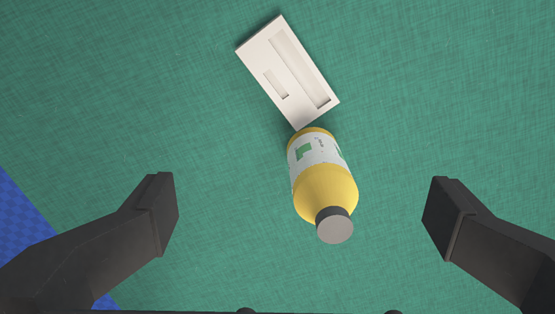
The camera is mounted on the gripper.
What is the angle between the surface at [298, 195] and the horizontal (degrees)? roughly 60 deg
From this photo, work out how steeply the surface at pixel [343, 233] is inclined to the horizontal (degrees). roughly 0 deg
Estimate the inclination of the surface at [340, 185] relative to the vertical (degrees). roughly 31 deg
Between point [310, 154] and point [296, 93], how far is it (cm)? roughly 7 cm
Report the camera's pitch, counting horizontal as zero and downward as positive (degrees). roughly 63 deg
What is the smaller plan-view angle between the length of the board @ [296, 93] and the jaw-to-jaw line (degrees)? roughly 53 deg
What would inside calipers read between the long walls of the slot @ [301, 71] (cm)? roughly 2 cm
